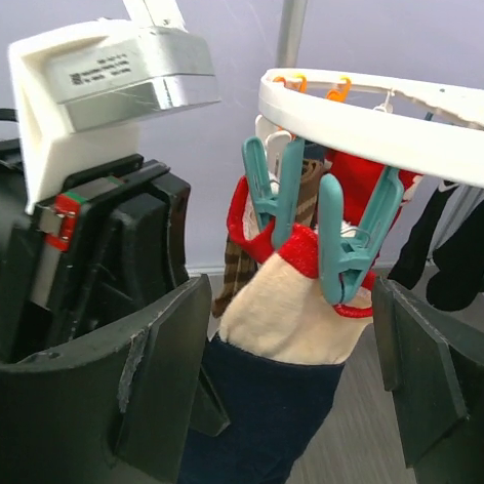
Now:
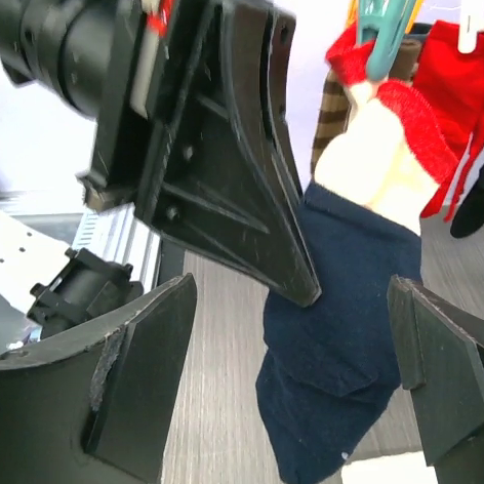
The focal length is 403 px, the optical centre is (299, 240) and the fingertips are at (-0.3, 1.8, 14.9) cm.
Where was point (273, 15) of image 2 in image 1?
[170, 201]
